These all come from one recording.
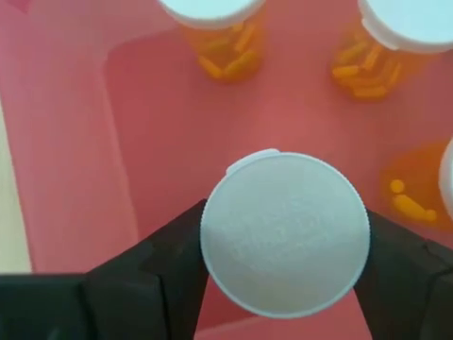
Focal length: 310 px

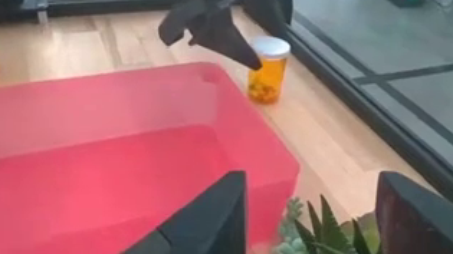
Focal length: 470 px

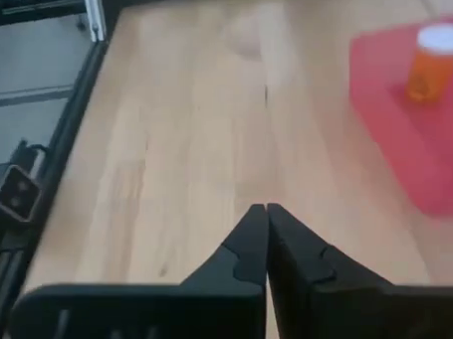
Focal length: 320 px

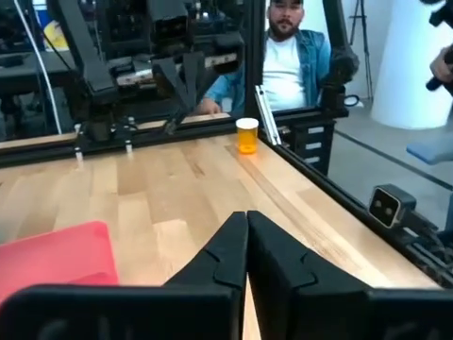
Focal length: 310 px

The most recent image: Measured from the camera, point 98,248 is 0.354m away.
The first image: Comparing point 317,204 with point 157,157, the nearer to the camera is point 317,204.
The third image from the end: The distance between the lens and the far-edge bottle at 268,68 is 0.520m.
